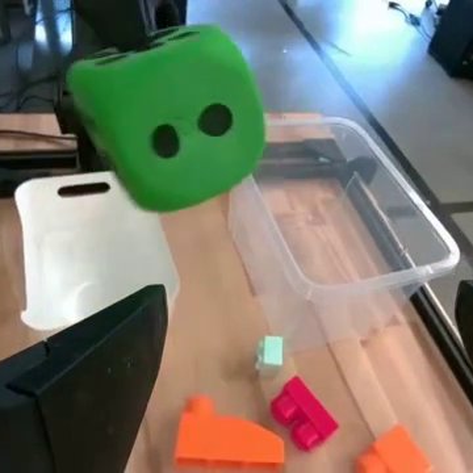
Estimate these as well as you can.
At a constant speed, which of the green block at <168, 105> or the orange block at <221, 442> would the camera reach sooner if heading straight for it? the green block
After a left-right flip of the image, is the green block at <168, 105> to the left or right of the red block at <300, 413>? right
Suppose a depth sensor's output is colored so far things are bright and near things are dark. Which of the green block at <168, 105> or the red block at <300, 413> shows up brighter? the red block
A person facing toward the camera: which side of the green block at <168, 105> is the red block at <300, 413> on for them, right or left? left
